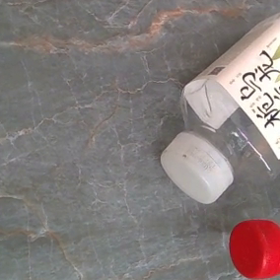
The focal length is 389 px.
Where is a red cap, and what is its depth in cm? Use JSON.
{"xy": [258, 249], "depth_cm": 20.7}
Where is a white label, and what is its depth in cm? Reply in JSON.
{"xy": [278, 87], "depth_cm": 22.4}
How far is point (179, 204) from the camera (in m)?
0.240
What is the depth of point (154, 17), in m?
0.253
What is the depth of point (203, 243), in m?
0.243
